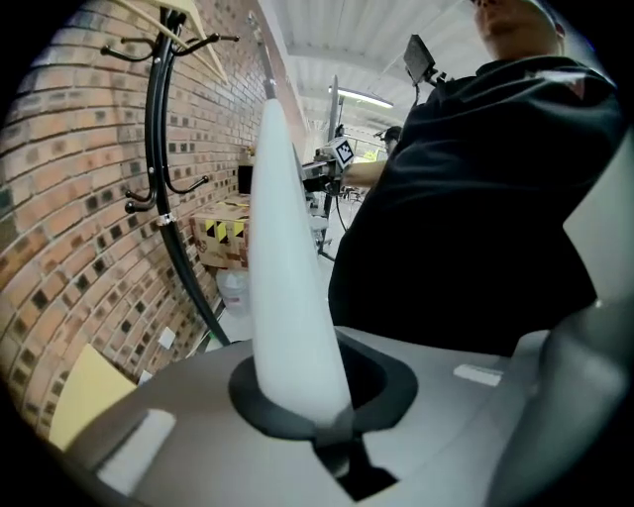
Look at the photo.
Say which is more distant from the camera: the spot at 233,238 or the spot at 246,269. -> spot at 246,269
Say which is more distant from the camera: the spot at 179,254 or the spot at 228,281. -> spot at 228,281
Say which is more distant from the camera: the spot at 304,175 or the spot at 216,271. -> spot at 216,271
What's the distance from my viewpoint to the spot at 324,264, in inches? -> 71.6
